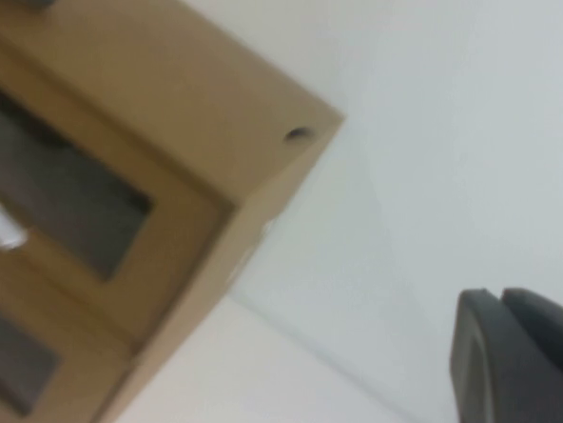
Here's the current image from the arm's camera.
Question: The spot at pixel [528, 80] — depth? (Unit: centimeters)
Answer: Around 53.6 cm.

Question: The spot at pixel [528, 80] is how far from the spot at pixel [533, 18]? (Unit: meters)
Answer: Around 0.054 m.

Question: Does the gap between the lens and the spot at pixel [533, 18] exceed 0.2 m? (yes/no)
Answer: Yes.

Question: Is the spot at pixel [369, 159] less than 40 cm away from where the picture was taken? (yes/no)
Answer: No.

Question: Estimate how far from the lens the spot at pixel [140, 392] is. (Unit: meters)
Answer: Around 0.557 m.

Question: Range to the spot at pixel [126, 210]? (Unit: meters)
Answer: Around 0.375 m.

